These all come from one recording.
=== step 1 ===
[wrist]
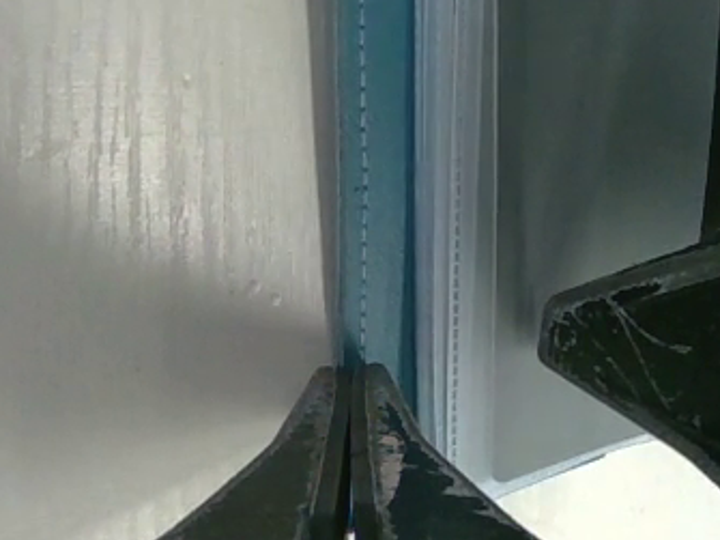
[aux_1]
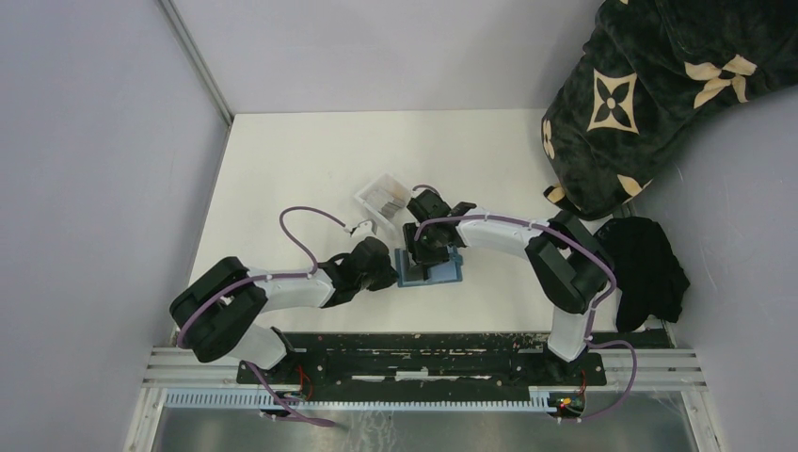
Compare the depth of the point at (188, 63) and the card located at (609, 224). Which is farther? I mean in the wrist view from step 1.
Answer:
The card located at (609, 224)
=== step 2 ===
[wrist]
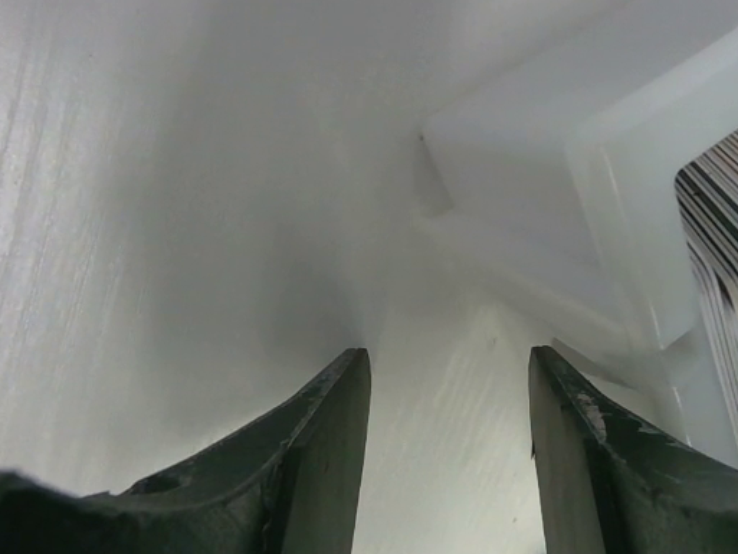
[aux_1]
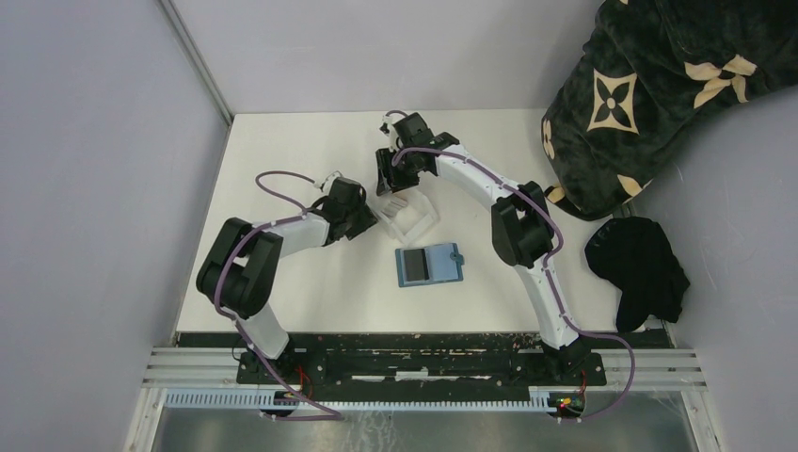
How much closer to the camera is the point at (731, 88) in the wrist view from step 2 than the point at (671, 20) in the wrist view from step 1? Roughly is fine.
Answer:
7 cm
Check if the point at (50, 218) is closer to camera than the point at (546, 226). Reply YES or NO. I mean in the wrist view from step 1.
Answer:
YES
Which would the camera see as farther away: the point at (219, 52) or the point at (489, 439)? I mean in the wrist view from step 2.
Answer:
The point at (489, 439)
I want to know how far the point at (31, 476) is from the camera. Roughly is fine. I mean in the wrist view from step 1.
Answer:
About 13 cm
